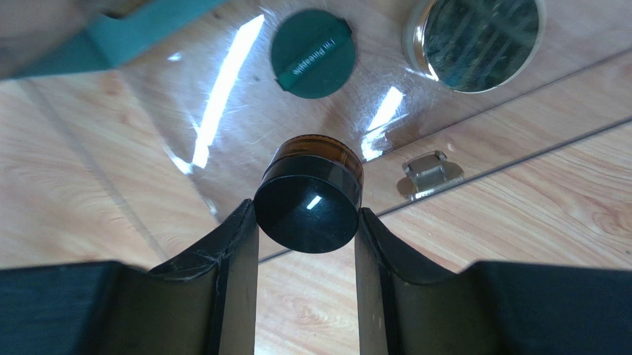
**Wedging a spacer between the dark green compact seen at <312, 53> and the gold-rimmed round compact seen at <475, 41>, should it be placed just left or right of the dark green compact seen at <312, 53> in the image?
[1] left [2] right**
[2]

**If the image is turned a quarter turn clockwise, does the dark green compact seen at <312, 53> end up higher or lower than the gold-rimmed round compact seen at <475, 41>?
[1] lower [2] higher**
[2]

